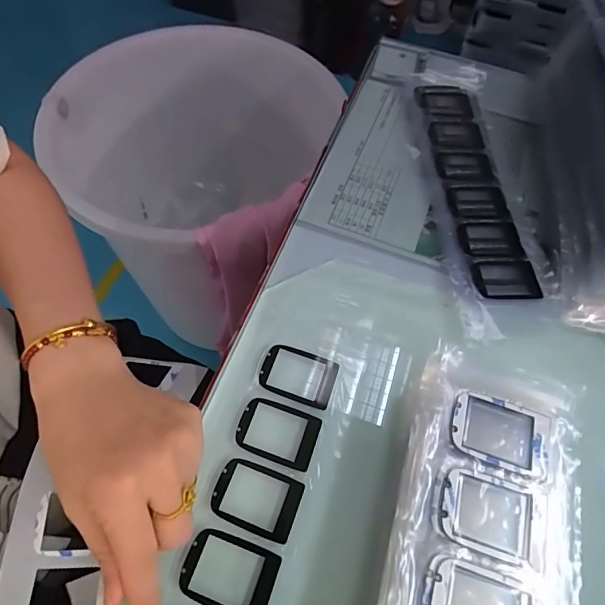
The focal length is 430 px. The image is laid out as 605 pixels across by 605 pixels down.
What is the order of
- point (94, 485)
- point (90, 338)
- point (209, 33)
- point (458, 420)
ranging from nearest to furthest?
point (94, 485)
point (458, 420)
point (90, 338)
point (209, 33)

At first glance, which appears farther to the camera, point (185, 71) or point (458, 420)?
point (185, 71)

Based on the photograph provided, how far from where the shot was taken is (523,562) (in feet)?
0.660

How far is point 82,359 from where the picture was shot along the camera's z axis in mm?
247

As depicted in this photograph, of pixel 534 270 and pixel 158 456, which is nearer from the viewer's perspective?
pixel 158 456

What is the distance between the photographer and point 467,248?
1.174 feet

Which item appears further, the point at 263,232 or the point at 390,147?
the point at 263,232

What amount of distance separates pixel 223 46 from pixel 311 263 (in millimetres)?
696

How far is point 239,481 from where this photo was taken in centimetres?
26.1

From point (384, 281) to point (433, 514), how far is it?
18.2 cm

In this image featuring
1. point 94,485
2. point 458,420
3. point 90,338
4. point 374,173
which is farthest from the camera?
point 374,173

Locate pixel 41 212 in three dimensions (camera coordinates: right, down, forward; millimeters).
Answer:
(-196, -68, 318)

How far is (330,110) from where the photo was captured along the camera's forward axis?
33.76 inches

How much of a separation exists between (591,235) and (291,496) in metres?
0.296

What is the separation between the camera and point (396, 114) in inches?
17.58

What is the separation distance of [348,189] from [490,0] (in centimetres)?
216.0

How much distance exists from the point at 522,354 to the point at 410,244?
12.3 cm

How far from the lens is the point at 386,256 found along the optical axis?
358 mm

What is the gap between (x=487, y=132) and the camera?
0.433m

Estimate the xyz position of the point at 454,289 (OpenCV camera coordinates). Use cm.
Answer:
(12.1, -1.1, 34.1)

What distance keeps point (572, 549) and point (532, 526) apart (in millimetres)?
22

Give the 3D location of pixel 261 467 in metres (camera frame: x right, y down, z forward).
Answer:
(-0.026, 0.104, 0.266)

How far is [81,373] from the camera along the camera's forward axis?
0.793 feet
